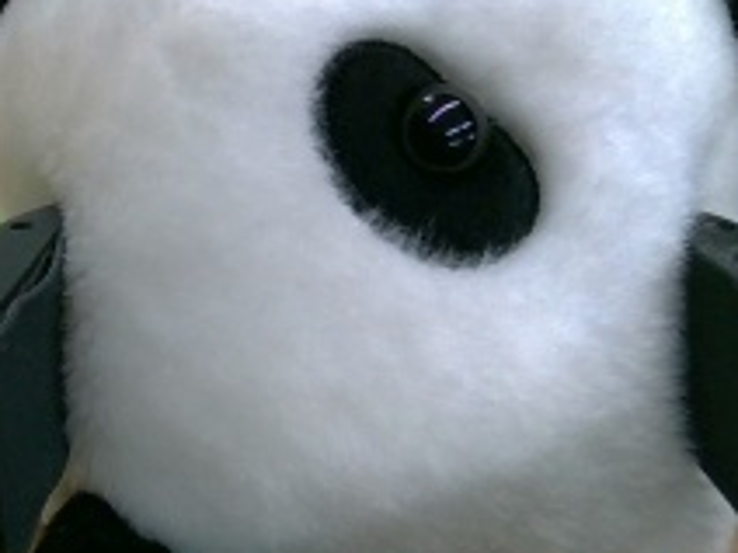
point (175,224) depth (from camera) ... 8cm
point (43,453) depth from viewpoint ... 8cm
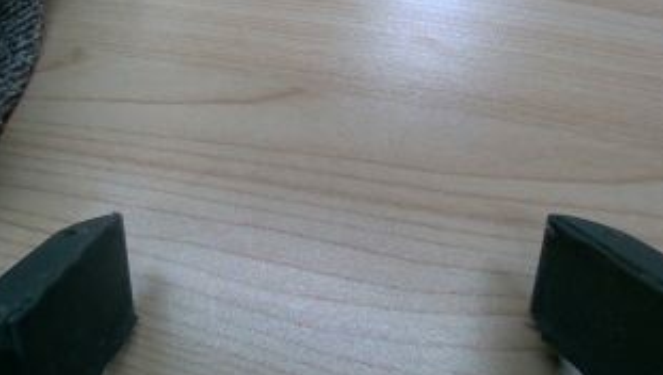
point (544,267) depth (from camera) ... 9cm
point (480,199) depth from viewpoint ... 12cm
